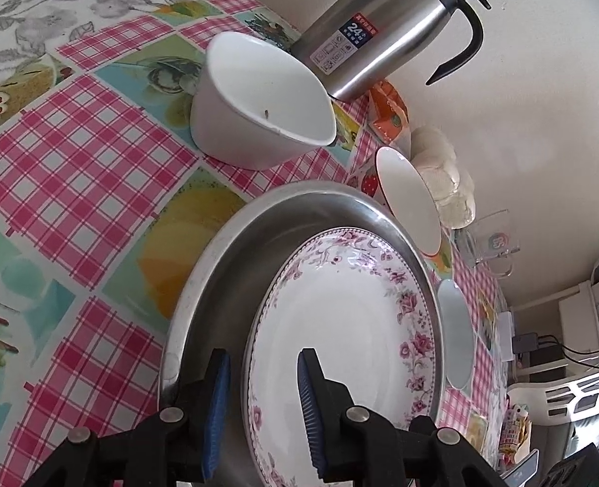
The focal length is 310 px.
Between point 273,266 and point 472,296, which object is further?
point 472,296

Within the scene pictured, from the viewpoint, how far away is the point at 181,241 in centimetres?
17.8

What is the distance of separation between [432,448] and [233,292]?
0.101 meters

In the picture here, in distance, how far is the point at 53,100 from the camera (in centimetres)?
14.5

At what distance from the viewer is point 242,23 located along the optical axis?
1.090 feet

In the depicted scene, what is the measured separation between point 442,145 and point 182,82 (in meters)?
0.384

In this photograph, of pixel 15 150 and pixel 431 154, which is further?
pixel 431 154

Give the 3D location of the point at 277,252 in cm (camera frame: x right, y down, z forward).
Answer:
(-1.1, 0.5, 15.4)

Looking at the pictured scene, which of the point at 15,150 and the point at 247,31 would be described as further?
the point at 247,31

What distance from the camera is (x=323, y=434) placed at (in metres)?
0.071

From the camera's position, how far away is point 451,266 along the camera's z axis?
0.446m

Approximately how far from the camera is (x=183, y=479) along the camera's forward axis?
0.178ft

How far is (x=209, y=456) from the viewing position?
2.37 inches

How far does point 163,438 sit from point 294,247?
0.118m

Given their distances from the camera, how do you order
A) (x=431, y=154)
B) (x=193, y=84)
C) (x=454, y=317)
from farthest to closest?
(x=431, y=154) → (x=454, y=317) → (x=193, y=84)

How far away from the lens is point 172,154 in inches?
7.66

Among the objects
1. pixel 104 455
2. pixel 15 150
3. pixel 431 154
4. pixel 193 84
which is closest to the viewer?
pixel 104 455

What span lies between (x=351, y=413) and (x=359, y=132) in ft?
1.259

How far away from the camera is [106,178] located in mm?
157

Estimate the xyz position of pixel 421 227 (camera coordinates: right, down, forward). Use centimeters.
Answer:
(12.8, -1.9, 30.3)

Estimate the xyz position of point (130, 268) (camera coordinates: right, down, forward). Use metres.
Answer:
(-0.094, 0.012, 0.151)

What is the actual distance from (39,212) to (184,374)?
125 millimetres

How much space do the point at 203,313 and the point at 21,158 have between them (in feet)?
0.501
